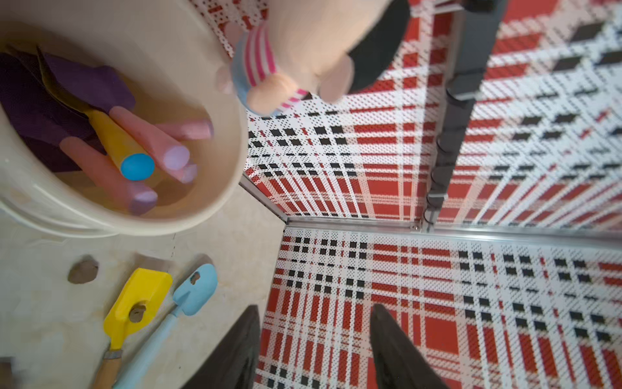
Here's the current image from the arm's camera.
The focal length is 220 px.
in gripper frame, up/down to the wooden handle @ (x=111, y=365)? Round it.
Down by 0.24 meters.

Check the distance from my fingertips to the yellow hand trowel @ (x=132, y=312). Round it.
0.37 meters.

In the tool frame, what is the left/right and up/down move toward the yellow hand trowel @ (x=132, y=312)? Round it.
Left by 0.27 meters; down by 0.21 meters.

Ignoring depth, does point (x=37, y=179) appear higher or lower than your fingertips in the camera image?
Higher.

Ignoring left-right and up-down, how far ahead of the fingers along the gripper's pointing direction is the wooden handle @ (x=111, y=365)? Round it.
0.10 meters.

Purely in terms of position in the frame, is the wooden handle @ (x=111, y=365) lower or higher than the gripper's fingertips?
Lower.

